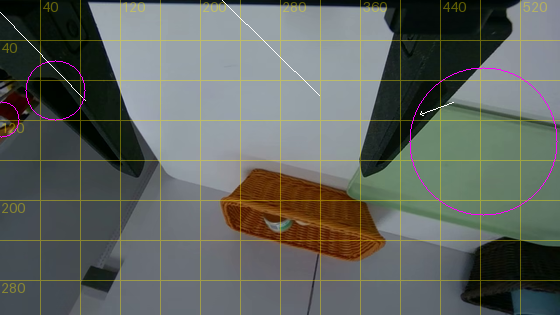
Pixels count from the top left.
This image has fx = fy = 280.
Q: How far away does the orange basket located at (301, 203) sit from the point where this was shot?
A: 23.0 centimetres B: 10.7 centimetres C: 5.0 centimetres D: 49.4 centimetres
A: D
